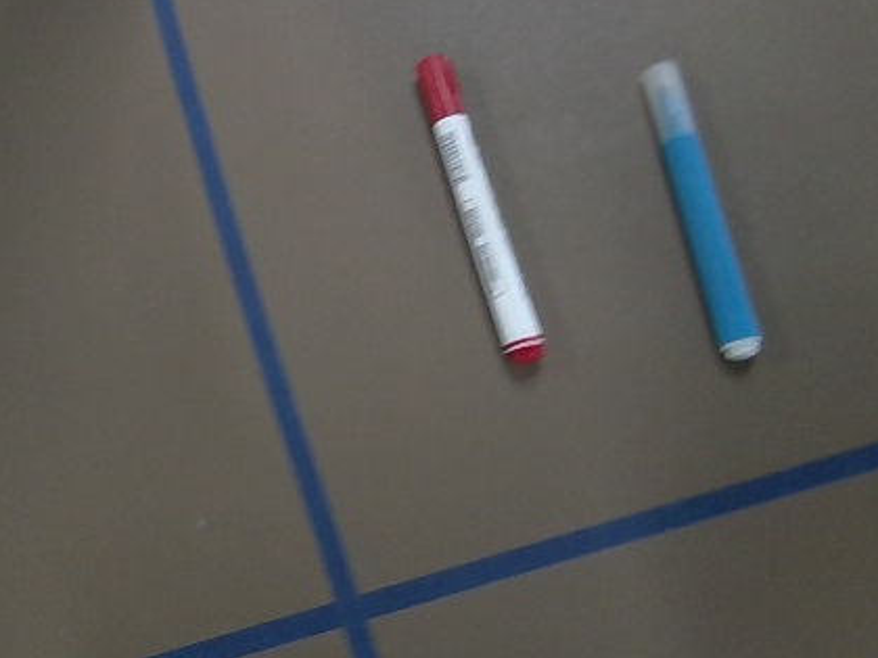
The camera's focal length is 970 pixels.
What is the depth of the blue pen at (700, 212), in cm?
43.3
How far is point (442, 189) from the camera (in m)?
0.431
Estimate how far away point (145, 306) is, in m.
0.430
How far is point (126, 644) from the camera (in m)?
0.392
